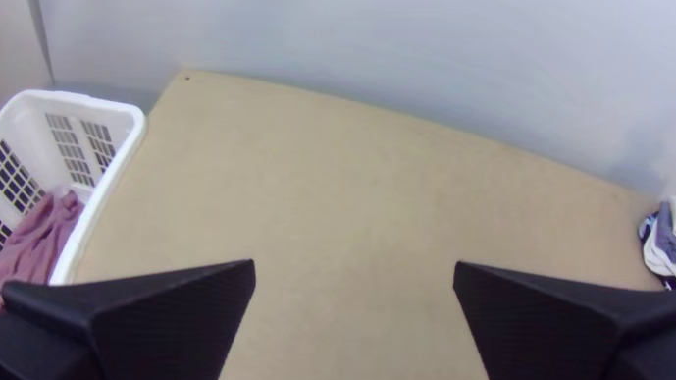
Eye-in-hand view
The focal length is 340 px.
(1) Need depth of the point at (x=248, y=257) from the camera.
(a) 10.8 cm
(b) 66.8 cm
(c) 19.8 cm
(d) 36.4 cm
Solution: d
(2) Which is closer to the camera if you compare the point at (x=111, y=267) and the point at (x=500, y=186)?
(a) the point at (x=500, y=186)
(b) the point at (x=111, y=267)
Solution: b
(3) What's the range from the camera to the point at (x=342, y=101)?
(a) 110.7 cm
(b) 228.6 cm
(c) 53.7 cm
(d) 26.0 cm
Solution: c
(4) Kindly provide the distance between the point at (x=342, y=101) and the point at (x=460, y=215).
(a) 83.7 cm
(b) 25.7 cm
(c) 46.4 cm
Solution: b
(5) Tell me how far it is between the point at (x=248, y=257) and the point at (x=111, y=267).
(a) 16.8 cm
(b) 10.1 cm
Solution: a
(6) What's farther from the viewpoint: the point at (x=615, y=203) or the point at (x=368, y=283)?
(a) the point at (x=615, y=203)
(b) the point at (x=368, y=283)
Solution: a
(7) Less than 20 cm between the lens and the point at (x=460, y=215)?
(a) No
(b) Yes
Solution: a
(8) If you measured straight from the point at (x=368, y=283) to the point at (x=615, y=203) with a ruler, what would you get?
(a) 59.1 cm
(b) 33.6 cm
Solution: a
